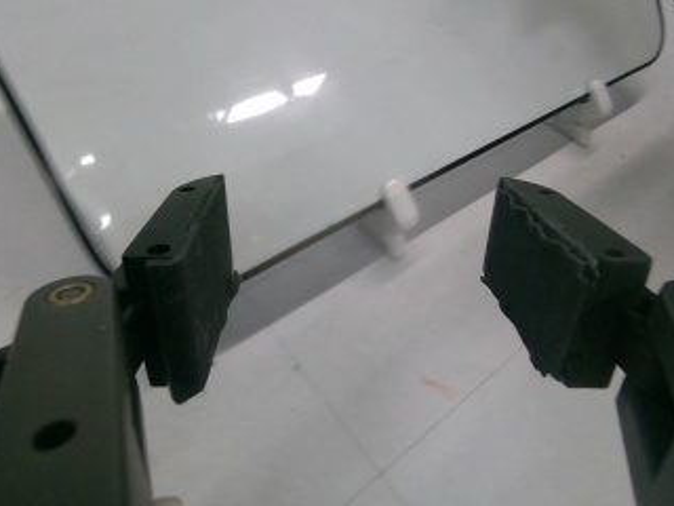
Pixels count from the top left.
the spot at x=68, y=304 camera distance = 3 in
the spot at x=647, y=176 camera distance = 11 in
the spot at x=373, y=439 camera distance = 7 in
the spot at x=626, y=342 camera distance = 3 in
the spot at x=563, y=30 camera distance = 10 in
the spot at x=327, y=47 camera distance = 7 in
